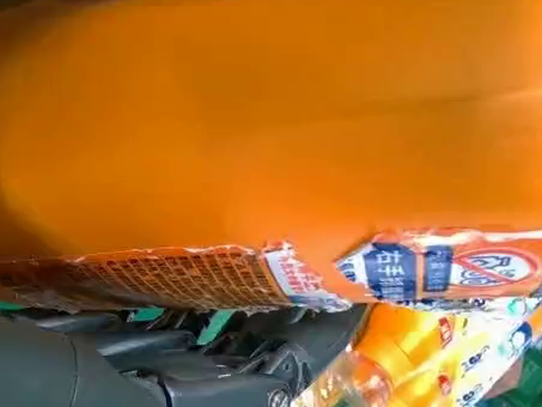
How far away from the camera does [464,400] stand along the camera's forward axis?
594 mm

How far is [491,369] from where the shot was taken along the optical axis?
59.7 centimetres

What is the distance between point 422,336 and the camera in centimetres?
45.0

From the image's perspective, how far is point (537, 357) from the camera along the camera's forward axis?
2997 mm

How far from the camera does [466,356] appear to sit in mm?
535

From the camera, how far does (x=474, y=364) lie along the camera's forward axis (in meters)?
0.562

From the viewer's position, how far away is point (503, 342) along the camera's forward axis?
58.4 cm
